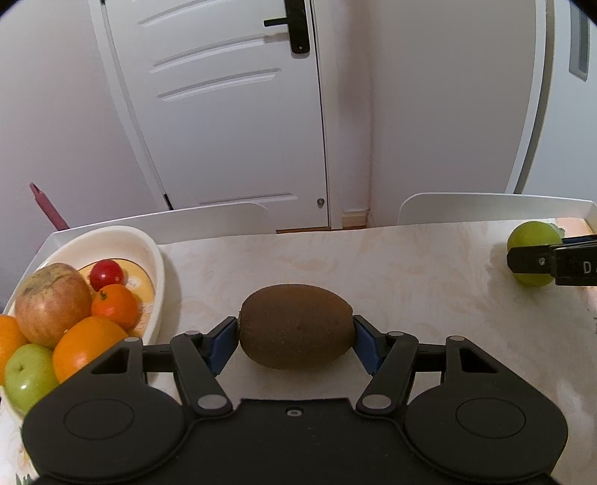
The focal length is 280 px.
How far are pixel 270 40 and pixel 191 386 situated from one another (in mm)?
1020

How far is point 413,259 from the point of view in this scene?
0.201 meters

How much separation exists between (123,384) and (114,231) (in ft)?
0.681

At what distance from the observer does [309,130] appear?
985 mm

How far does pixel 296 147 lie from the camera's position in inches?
40.99

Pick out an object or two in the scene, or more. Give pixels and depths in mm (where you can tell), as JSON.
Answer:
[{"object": "brown kiwi", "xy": [296, 327], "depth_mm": 127}, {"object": "reddish apple", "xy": [52, 302]}, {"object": "tomato", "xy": [106, 274], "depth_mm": 189}, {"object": "green apple", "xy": [30, 373]}, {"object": "pale marbled table", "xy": [373, 261], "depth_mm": 205}, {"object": "cream oval bowl", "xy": [149, 246], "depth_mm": 196}]

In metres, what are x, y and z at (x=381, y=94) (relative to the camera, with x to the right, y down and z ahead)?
(0.277, -0.531, 0.751)

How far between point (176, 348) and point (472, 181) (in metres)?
0.436

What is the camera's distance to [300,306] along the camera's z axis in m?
0.132

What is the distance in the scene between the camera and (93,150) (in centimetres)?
75.7

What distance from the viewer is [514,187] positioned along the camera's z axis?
26.4 centimetres

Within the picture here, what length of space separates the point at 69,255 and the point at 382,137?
3.017 feet

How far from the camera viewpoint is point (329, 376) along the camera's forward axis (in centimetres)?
15.0

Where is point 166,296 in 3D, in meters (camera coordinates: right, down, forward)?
(-0.102, 0.030, 0.203)

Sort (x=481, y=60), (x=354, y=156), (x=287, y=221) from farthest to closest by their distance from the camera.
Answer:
(x=287, y=221), (x=354, y=156), (x=481, y=60)

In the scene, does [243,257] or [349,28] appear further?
[349,28]

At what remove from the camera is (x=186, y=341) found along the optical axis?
9.6cm

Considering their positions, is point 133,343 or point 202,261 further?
point 202,261
